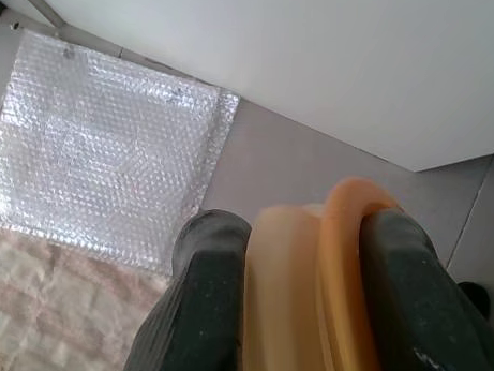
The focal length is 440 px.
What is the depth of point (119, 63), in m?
0.618
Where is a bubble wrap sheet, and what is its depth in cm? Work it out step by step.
Position in the image: (100, 161)
Opposite edges: (72, 244), (126, 63)
Apparent size = √((126 − 72)² + (244 − 63)²) = 189 px
Real size ≈ 27.1 cm
Depth = focal length × real size ÷ apparent size = 440 × 27.1 ÷ 189 = 63.1 cm
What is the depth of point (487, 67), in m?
0.288
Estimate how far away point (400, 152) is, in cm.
58.6
